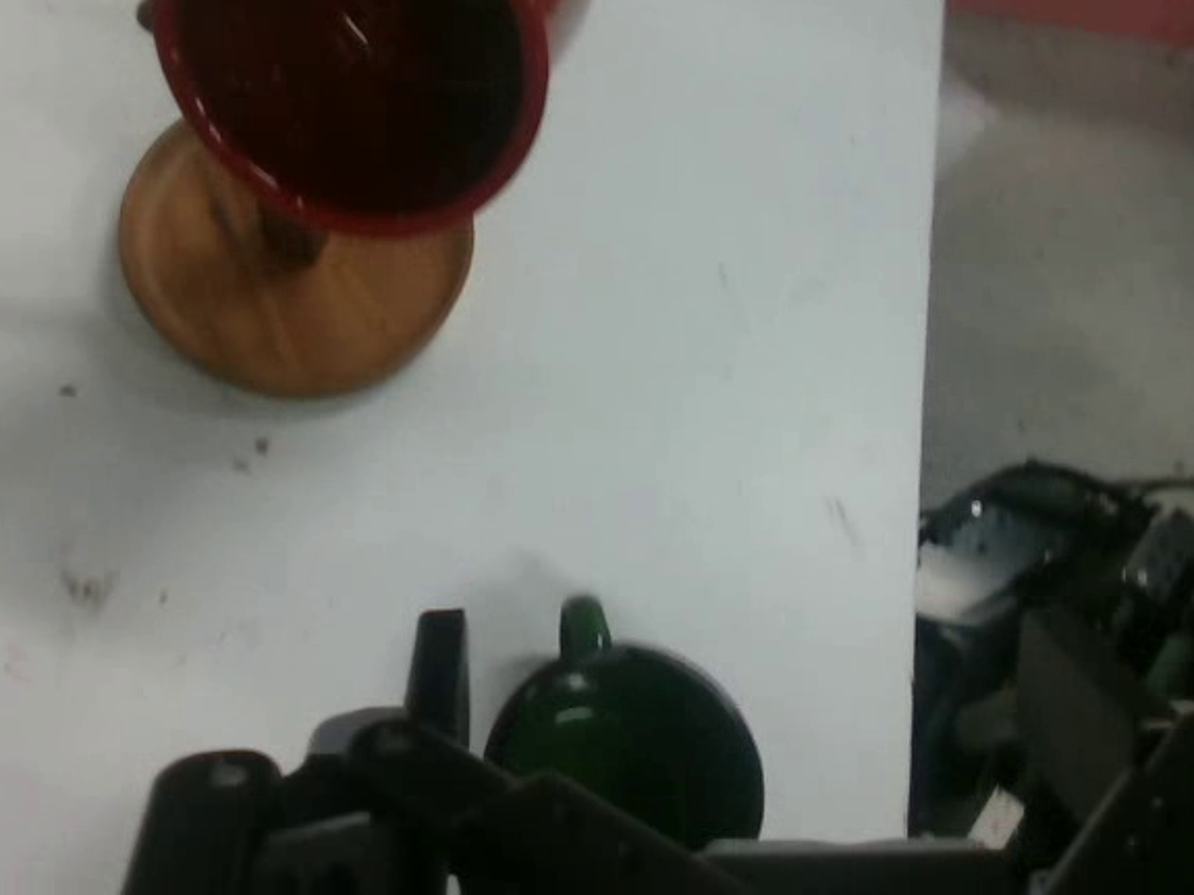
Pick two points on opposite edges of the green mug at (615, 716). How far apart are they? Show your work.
Actual size ~ 8.1 cm
Endpoints: (532, 674), (762, 790)
Apparent size = sqrt((762 - 532)**2 + (790 - 674)**2) = 258 px
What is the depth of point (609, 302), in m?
0.56
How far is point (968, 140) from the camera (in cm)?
130.6
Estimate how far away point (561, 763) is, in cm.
47.4
